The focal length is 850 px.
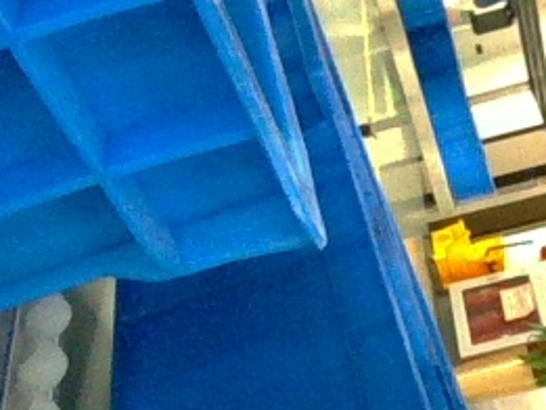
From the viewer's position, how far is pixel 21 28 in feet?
0.40

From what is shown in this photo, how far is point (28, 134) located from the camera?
0.14m

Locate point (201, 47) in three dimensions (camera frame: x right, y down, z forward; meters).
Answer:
(-0.010, -0.023, 0.130)

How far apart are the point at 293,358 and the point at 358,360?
35 millimetres

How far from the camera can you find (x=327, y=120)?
0.57 metres

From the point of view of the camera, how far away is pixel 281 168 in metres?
0.14

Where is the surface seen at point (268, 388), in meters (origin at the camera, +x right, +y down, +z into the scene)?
(-0.002, 0.089, 0.410)

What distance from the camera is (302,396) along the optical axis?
39.9cm

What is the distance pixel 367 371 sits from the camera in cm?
39.5

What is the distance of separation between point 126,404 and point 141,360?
2.9 centimetres

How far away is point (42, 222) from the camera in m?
0.15

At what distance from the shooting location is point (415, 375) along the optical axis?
38.2cm

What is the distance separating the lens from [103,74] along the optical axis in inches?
5.22

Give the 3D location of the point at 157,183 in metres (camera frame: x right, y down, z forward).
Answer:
(-0.018, -0.003, 0.147)

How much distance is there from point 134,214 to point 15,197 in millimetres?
17

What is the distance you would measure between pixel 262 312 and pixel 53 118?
12.93 inches

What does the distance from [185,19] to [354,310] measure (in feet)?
1.03
